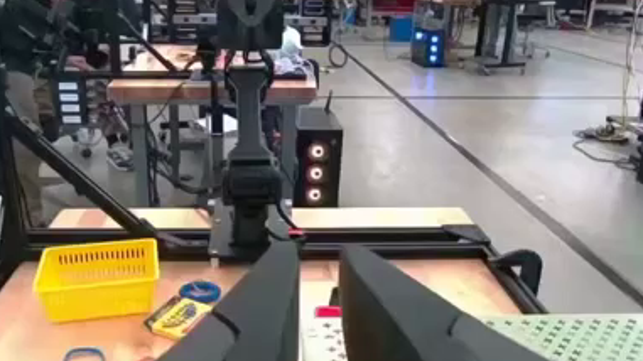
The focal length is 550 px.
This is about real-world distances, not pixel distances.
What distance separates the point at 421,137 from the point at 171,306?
3.80m

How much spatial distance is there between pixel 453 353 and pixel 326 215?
0.95 m

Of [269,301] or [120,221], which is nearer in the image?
[269,301]

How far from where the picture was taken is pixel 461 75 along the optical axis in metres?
5.89

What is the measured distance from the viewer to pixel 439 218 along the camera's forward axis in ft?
3.35

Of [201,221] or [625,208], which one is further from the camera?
[625,208]

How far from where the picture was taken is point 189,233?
0.87 meters

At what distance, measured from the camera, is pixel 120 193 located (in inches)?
101.12

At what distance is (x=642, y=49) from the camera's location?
5678mm

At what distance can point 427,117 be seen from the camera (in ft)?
15.75

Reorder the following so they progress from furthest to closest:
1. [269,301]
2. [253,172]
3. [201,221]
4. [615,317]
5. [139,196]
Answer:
1. [139,196]
2. [201,221]
3. [253,172]
4. [615,317]
5. [269,301]

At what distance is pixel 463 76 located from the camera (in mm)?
5821

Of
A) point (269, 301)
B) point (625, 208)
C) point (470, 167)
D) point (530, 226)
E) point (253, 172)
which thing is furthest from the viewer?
point (470, 167)

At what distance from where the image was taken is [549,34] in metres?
6.56

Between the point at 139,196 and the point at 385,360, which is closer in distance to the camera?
the point at 385,360

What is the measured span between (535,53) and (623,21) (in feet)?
2.92

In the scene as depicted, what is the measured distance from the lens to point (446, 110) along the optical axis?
497.5 centimetres

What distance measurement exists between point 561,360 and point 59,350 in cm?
53.0

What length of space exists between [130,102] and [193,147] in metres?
1.22

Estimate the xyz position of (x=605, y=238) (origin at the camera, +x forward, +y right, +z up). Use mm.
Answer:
(2921, 1433, -296)

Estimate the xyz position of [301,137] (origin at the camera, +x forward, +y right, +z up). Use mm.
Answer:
(2763, -109, 217)

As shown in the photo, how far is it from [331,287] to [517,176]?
3.10 metres

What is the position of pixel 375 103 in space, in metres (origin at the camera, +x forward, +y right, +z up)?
(5.235, 0.494, 0.725)
